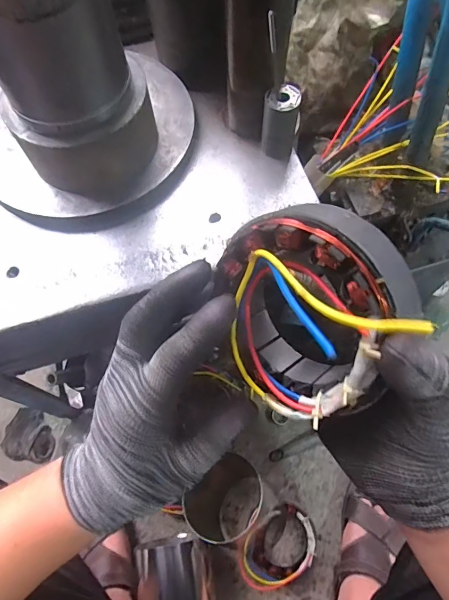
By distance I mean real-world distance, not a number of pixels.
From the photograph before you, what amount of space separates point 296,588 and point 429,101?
0.745 meters

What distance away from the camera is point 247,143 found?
0.501 m

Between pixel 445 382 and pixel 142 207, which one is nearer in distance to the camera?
pixel 445 382

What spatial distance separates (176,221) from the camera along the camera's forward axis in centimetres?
45.4

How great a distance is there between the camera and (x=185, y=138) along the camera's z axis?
1.566 ft

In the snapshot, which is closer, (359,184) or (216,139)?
(216,139)

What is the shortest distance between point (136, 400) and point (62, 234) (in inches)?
11.32

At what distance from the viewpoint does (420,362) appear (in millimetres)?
169

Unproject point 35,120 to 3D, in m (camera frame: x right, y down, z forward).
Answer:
(-0.181, -0.172, 0.386)

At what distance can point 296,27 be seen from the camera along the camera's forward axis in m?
0.597

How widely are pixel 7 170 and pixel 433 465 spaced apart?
1.660 ft

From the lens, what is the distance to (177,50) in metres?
0.502

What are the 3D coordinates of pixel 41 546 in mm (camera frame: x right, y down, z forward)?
(-119, 160, 262)

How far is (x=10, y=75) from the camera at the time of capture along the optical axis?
0.343m

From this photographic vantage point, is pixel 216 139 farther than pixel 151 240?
Yes

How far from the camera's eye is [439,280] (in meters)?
0.709

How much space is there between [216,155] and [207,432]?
0.353 m

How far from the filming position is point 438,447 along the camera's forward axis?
19.5cm

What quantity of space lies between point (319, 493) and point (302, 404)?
60.6 centimetres

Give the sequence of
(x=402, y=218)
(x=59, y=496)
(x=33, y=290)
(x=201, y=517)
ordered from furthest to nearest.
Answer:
(x=201, y=517) → (x=402, y=218) → (x=33, y=290) → (x=59, y=496)

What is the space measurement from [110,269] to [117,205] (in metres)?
0.072

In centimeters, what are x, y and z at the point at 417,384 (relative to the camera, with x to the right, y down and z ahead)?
(8.2, 3.6, 17.3)

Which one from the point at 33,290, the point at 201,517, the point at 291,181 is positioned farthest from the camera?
the point at 201,517
